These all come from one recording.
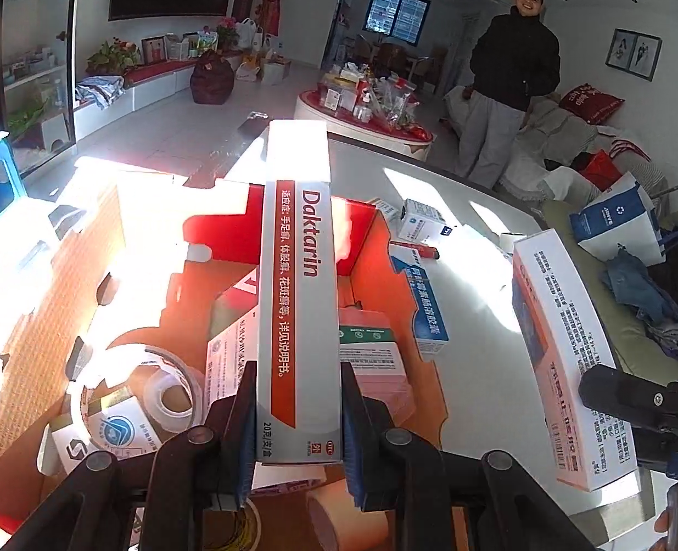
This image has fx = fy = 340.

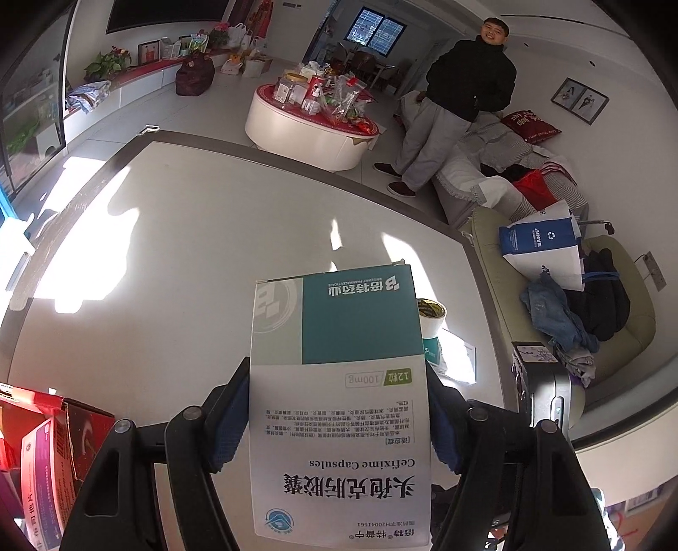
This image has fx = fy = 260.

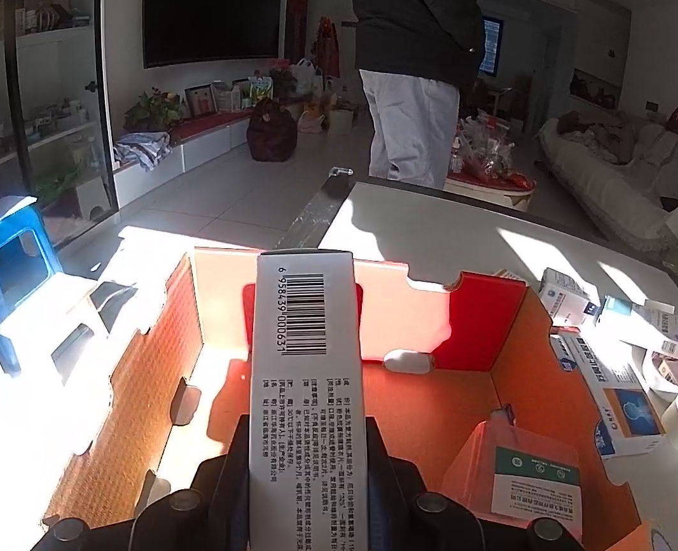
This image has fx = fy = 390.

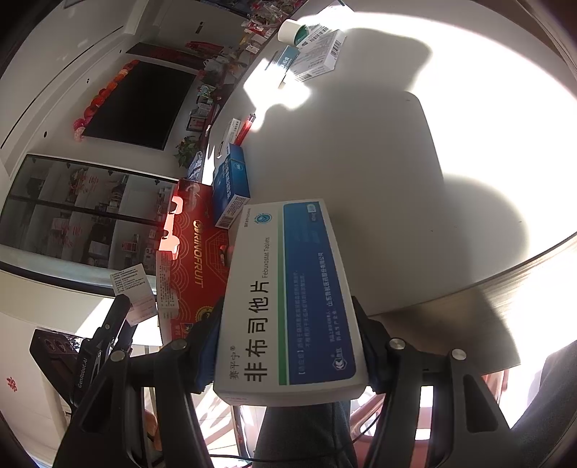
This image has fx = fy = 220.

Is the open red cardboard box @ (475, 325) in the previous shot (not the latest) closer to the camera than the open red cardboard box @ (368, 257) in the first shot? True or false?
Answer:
true
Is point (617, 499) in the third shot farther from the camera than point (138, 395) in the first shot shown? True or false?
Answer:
false
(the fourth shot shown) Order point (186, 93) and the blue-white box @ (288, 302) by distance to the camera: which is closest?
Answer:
the blue-white box @ (288, 302)
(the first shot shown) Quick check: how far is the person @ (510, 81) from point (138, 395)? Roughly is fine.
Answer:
6 feet
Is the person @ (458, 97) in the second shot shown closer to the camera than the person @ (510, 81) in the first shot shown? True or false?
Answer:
true
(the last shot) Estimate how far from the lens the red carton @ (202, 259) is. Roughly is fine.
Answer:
1 foot
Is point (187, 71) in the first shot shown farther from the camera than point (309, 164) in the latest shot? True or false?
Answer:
true
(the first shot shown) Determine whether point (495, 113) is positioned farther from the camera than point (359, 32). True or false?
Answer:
false
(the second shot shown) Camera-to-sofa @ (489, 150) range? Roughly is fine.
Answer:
6 feet
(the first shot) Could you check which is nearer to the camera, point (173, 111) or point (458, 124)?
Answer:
point (173, 111)
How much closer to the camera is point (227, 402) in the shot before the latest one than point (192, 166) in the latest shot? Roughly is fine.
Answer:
5 feet
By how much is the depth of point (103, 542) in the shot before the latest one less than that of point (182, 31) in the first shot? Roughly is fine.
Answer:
7 feet
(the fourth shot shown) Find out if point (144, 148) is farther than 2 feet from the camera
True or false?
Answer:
true
